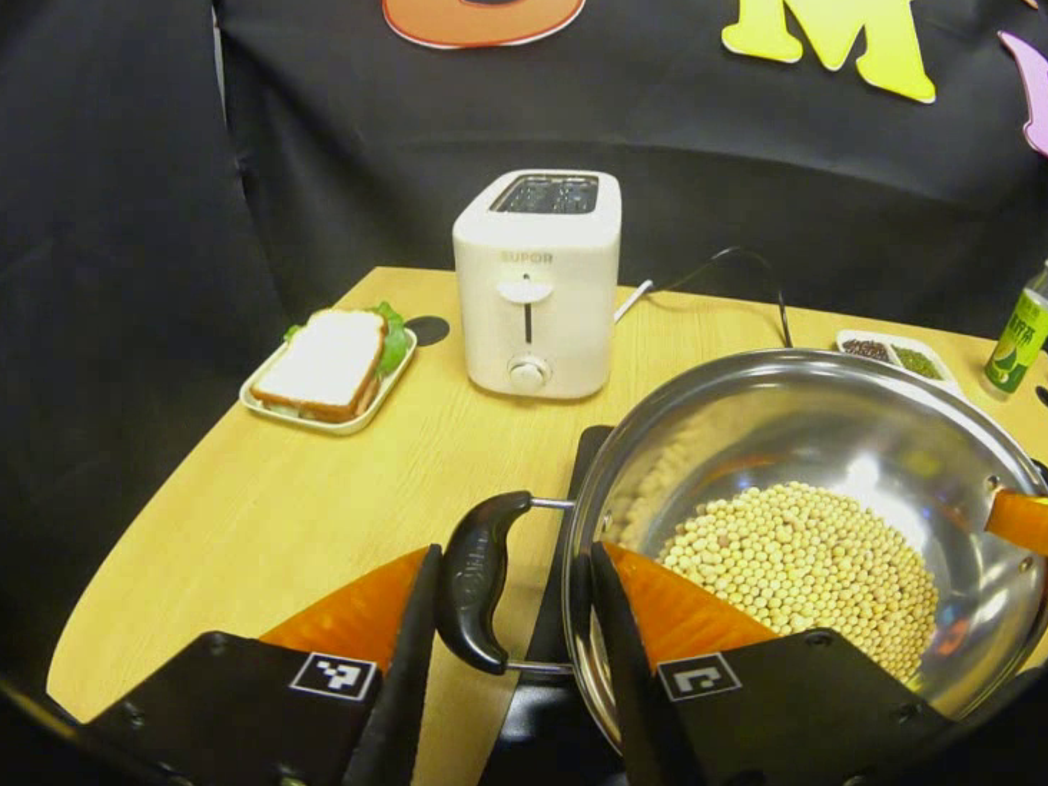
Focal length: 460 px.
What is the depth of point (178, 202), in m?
0.466
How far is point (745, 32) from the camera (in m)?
0.397
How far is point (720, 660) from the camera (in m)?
0.065
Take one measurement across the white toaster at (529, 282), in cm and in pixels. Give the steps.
Real span ≈ 10.8 cm
Edge pixels: (459, 279), (615, 287)
Span in pixels = √((615 − 459)² + (287 − 279)²) = 156 px
